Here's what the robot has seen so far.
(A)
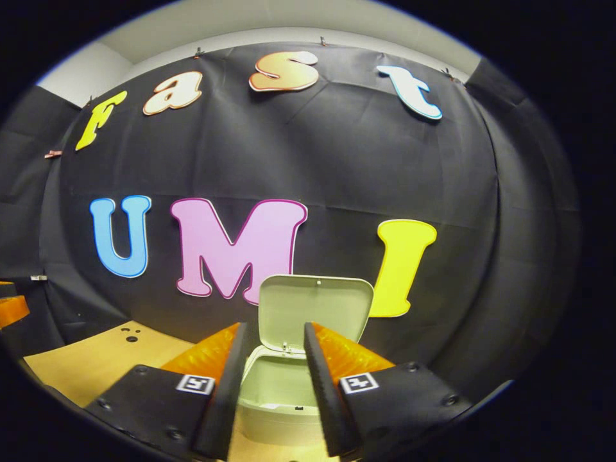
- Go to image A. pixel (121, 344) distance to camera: 16.3 in
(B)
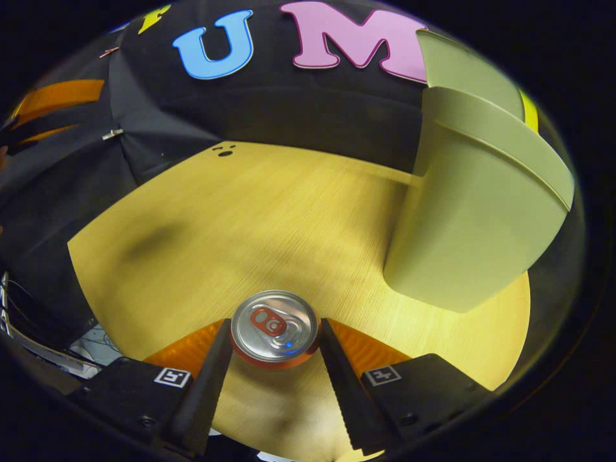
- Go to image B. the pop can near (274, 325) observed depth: 4.7 in
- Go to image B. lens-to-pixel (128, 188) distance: 25.6 in
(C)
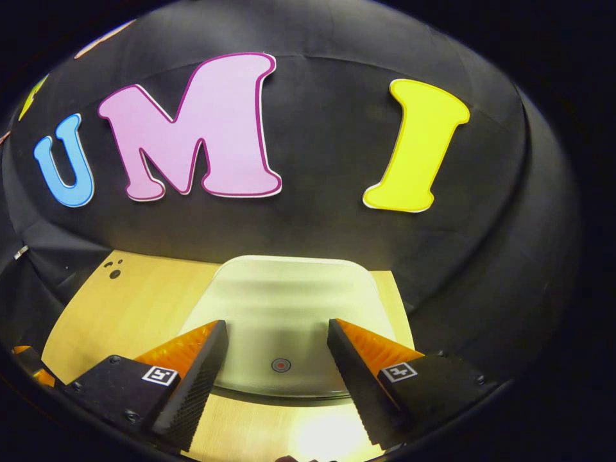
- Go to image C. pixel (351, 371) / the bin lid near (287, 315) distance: 4.0 in
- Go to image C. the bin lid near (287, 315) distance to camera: 7.0 in
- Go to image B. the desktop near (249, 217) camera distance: 14.9 in
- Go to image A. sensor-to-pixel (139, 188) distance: 16.4 in
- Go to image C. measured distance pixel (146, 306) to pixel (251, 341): 20.8 in
